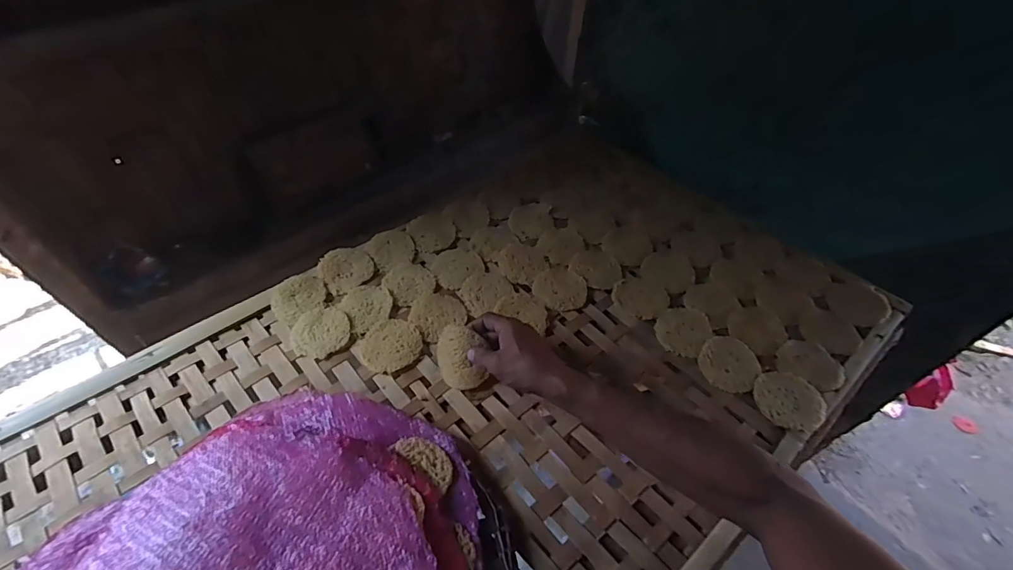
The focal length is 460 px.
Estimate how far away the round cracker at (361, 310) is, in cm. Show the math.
Edges: (348, 317), (388, 291)
Actual size ≈ 6.9 cm
Size in pixels = √((388 - 348)² + (317 - 291)²) = 48 px
Depth = focal length × actual size / size in pixels = 460 × 6.9 / 48 = 66.1 cm
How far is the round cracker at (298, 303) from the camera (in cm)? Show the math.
Edges: (274, 314), (323, 280)
Actual size ≈ 8.6 cm
Size in pixels = √((323 - 274)² + (314 - 280)²) = 60 px
Depth = focal length × actual size / size in pixels = 460 × 8.6 / 60 = 65.9 cm
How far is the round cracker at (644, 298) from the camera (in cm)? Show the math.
Edges: (612, 298), (670, 298)
Actual size ≈ 8.5 cm
Size in pixels = 670 - 612 = 58 px
Depth = focal length × actual size / size in pixels = 460 × 8.5 / 58 = 67.4 cm
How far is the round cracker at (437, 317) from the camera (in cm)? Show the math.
Edges: (416, 326), (458, 299)
Actual size ≈ 7.1 cm
Size in pixels = √((458 - 416)² + (326 - 299)²) = 50 px
Depth = focal length × actual size / size in pixels = 460 × 7.1 / 50 = 65.3 cm
